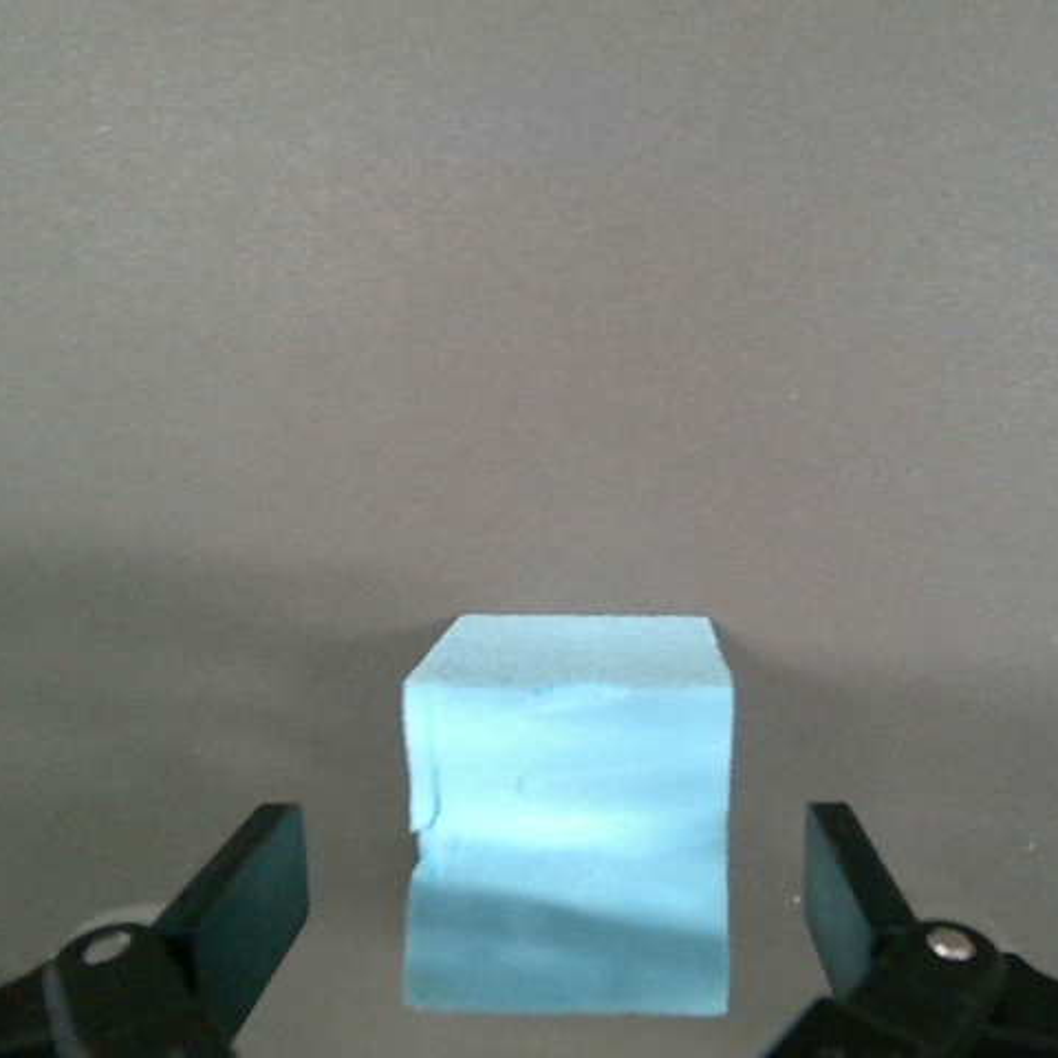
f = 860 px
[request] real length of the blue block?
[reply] Probably 7.7 centimetres.
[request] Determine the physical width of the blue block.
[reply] 5.4 centimetres wide.
